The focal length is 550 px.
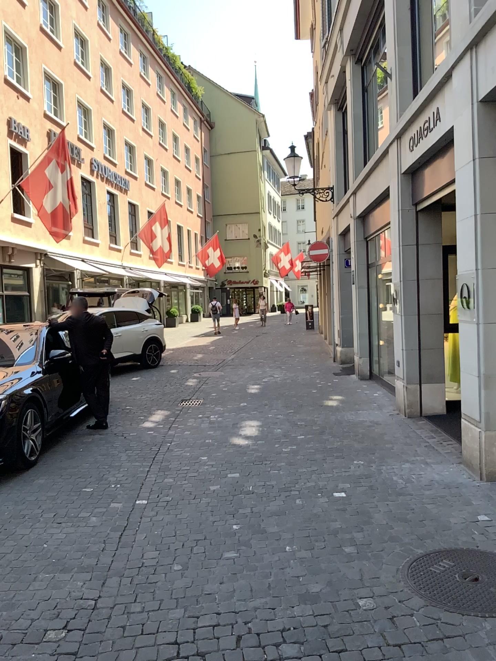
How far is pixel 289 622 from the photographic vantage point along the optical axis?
274 cm

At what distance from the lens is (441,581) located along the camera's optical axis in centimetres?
302

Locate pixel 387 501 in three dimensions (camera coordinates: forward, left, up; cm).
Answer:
(422, -106, -132)

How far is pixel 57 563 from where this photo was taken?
3.49m

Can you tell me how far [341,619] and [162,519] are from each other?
180cm

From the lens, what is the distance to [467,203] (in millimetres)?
4613

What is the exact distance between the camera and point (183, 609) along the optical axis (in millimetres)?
2914

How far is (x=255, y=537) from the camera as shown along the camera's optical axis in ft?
12.2

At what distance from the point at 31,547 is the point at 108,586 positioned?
85cm

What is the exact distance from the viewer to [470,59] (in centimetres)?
455

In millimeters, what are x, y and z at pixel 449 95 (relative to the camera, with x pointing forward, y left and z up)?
(4988, -1810, 2105)

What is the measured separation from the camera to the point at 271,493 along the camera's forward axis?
4543mm

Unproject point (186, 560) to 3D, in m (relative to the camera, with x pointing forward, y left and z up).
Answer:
(3.45, 0.39, -1.45)

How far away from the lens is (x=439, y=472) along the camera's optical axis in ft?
15.7
